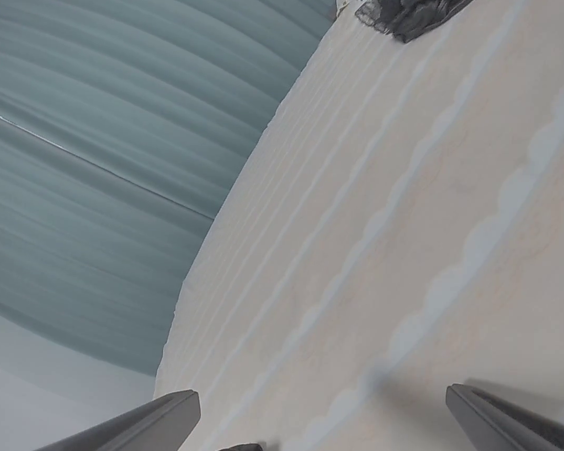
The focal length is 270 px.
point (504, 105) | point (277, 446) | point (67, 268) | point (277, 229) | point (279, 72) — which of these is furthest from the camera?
point (67, 268)

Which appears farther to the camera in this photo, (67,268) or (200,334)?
(67,268)

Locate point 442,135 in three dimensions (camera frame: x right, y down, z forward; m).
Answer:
(0.102, -0.061, 0.156)

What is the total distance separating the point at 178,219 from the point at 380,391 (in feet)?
5.52

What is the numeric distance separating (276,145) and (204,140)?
0.93 metres

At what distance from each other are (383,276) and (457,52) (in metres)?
0.20

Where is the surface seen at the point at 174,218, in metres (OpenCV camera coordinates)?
(-0.655, -0.051, 1.635)

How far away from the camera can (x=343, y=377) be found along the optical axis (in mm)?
137

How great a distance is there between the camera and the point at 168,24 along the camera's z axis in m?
1.21

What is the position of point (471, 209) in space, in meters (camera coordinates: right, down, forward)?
(0.091, -0.010, 0.113)

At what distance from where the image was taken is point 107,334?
1.88m

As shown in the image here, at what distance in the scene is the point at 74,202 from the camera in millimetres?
1483

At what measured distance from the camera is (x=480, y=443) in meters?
0.05

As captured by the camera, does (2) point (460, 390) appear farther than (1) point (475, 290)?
No

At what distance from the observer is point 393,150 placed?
0.20 m

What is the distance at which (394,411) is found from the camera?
98 mm

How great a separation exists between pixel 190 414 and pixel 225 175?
1.57 m

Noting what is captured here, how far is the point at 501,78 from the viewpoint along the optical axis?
12.5 cm

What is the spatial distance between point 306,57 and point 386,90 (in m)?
1.35

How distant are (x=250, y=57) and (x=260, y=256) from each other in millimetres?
1354

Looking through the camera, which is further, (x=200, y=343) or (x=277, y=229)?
(x=200, y=343)

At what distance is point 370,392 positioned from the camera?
116 millimetres

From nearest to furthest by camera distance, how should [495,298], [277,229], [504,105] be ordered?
1. [495,298]
2. [504,105]
3. [277,229]
